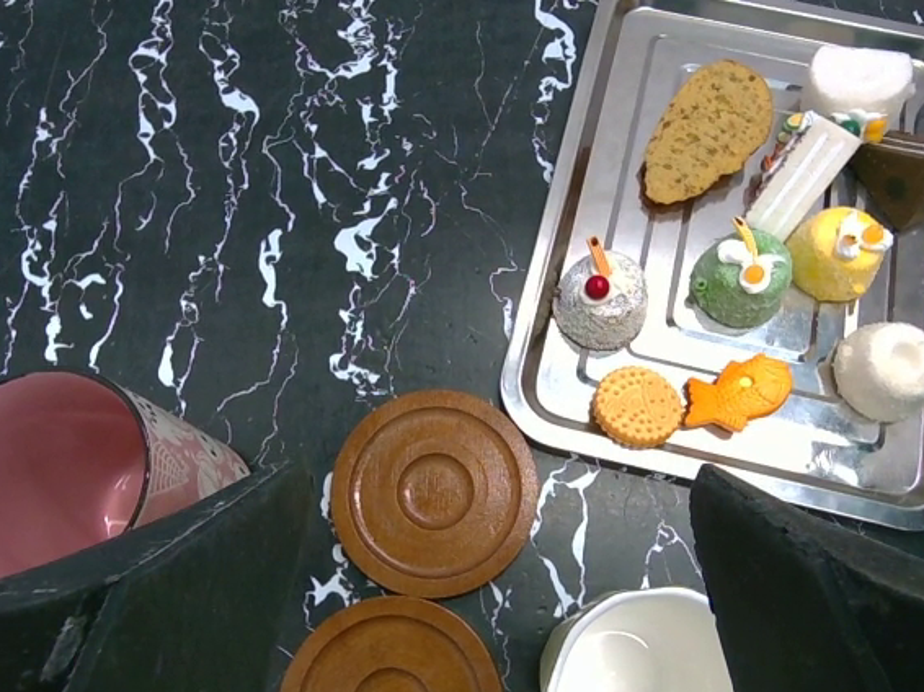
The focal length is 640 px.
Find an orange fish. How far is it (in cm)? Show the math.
Position in the image: (751, 390)
Opposite edges: (686, 417), (790, 373)
Size in pixels = √((790 - 686)² + (417 - 373)²) = 113 px
Real size ≈ 6.1 cm
Depth = focal length · real size / size in pixels = 640 · 6.1 / 113 = 34.5 cm
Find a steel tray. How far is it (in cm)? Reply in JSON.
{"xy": [817, 456], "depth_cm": 35.4}
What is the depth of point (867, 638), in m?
0.08
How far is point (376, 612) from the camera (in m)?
0.32
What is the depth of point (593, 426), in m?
0.36
